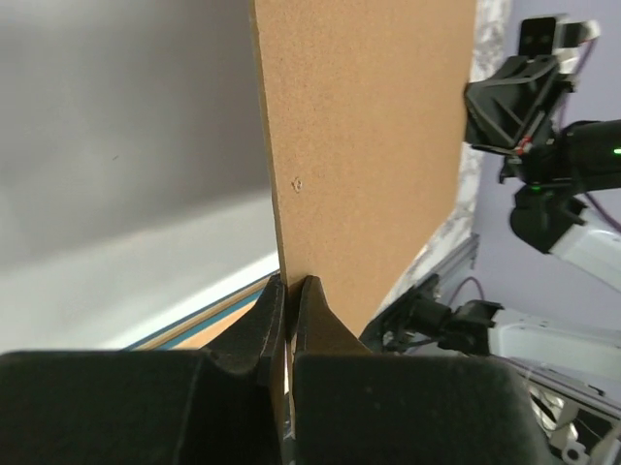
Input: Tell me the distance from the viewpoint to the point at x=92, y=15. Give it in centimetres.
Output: 20.1
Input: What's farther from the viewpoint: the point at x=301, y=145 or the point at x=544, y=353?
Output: point at x=544, y=353
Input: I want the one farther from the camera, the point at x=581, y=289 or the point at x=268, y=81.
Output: point at x=581, y=289
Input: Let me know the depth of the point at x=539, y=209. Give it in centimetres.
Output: 43.8
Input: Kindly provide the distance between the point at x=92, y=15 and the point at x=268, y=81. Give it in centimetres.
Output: 16.2
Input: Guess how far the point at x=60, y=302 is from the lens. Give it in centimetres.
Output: 23.0
